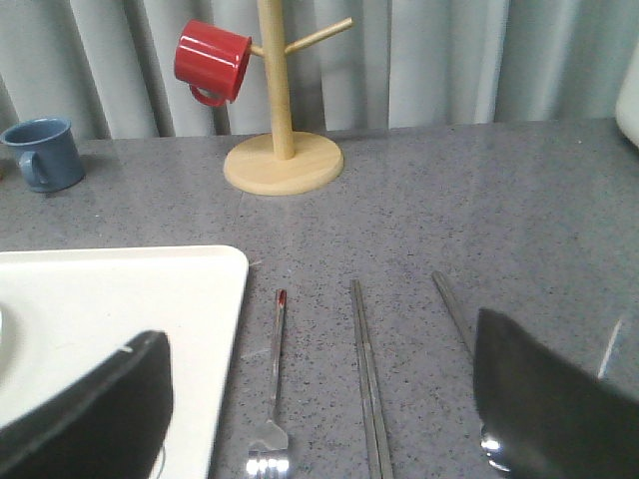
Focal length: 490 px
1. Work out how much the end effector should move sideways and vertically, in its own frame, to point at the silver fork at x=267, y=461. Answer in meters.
left 0.034 / down 0.171
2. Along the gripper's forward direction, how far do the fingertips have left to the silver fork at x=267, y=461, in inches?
5.4
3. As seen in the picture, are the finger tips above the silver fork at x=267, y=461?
yes
